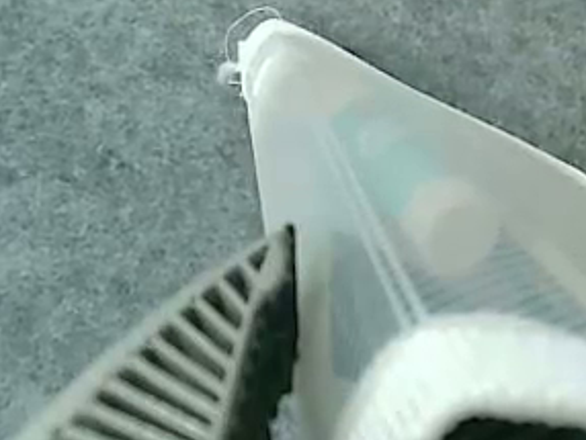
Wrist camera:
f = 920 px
Which is the more distant of point (x=160, y=342) and point (x=95, y=64)? Answer in a sentence.
=> Out of point (x=160, y=342) and point (x=95, y=64), the one further from the camera is point (x=95, y=64).
Please compare point (x=478, y=430) and point (x=58, y=191) and say which is nearer to the camera. Answer in a sentence.
=> Of point (x=478, y=430) and point (x=58, y=191), nearest the camera position is point (x=478, y=430).
how far away is point (x=123, y=285) from the camera in this shot
Answer in a sentence.
=> Seen from the camera, point (x=123, y=285) lies at a depth of 30.0 cm.
Depth reading at point (x=144, y=248)? Answer in a sentence.
=> Point (x=144, y=248) lies at roughly 30.2 cm from the camera.
Looking at this photo, what's the depth of point (x=29, y=150)? Answer in a sentence.
=> The camera sees point (x=29, y=150) at a depth of 30.9 cm.
